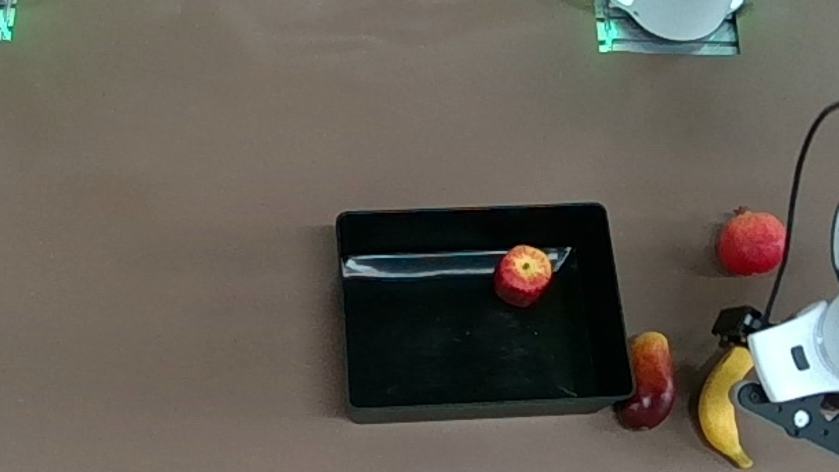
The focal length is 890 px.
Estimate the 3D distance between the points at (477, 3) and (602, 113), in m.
0.240
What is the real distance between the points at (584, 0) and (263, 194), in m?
0.552
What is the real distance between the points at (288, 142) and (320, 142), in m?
0.043
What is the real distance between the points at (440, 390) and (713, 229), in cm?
42.1
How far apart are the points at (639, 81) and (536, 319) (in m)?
0.390
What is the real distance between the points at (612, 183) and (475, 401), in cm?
36.1
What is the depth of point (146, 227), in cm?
116.6
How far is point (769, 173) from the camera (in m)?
1.189
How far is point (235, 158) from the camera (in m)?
1.197
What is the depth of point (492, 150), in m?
1.200
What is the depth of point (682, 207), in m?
1.170
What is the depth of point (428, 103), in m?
1.220
